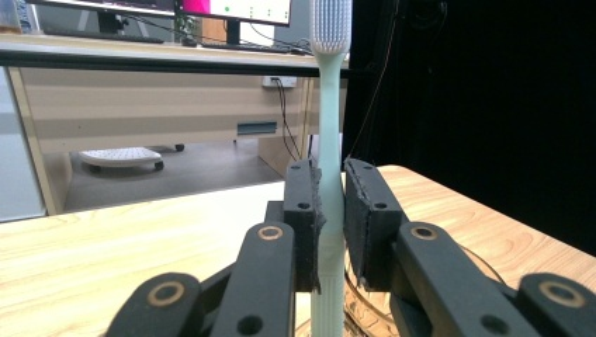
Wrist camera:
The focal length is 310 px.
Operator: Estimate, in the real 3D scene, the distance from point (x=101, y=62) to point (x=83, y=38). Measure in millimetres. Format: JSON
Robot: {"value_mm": 497}
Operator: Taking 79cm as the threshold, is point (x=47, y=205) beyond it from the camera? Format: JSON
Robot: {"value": true}
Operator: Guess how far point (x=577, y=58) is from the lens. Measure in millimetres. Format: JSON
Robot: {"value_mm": 912}
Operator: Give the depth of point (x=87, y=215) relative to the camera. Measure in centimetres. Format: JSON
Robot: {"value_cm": 33.6}
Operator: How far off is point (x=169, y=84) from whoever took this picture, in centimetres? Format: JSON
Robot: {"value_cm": 133.2}
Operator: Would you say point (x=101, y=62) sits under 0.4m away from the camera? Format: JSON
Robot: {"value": false}
